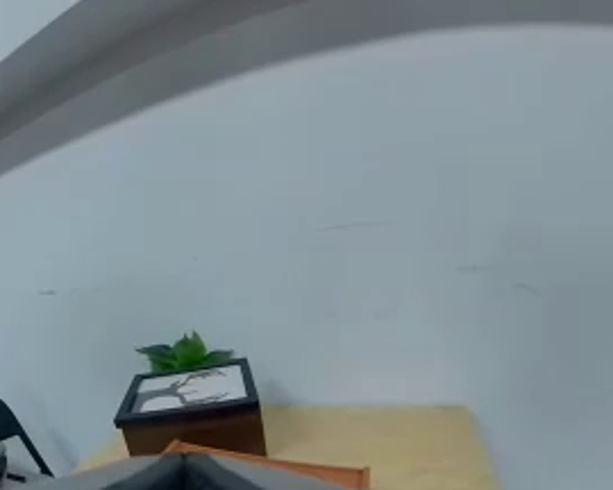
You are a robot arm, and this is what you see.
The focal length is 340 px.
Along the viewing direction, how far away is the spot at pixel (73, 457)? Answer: 0.743 m
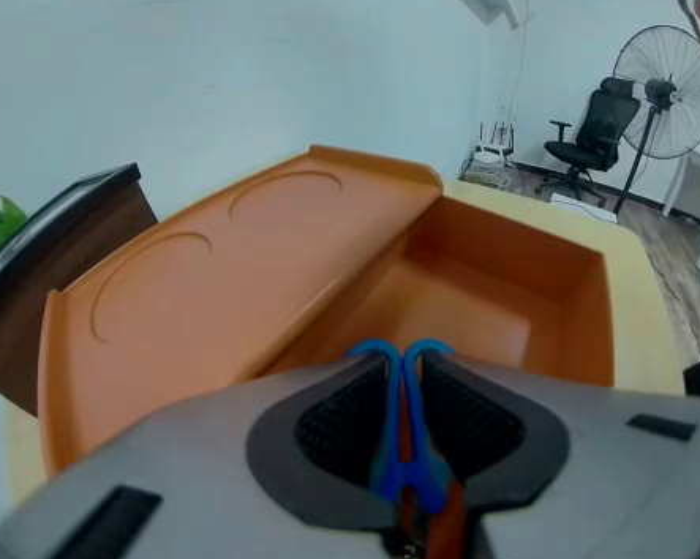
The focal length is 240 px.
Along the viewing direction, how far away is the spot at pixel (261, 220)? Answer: 0.146 m
